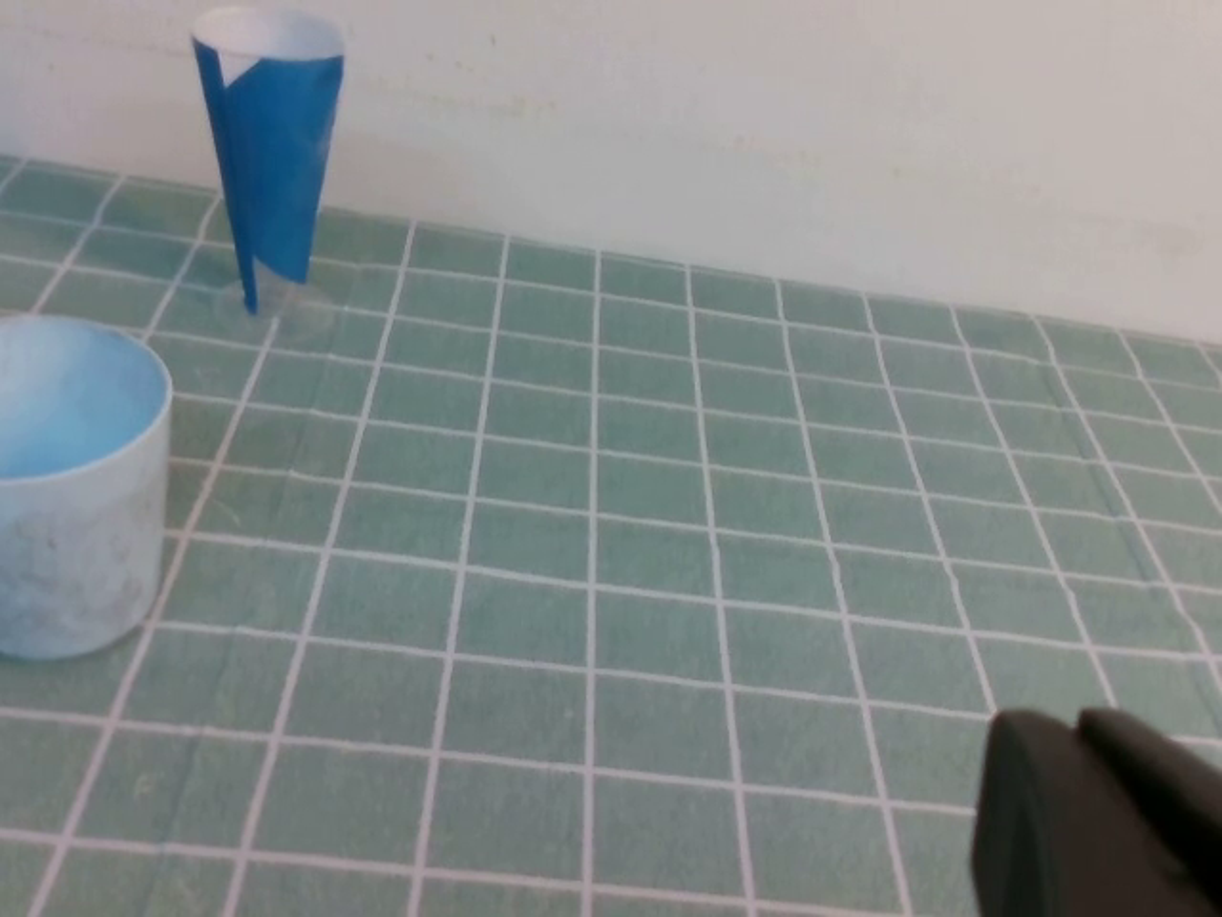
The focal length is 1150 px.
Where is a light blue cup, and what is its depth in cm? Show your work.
Pixel: (86, 392)
Opposite edges: (85, 323), (85, 652)
Apparent size = 652 - 323 = 329 px
Actual size ~ 10.4 cm
Distance = focal length * actual size / apparent size = 1150 * 10.4 / 329 = 36.4 cm
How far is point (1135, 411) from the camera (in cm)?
56.4
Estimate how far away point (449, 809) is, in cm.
33.8
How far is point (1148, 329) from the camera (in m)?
0.627
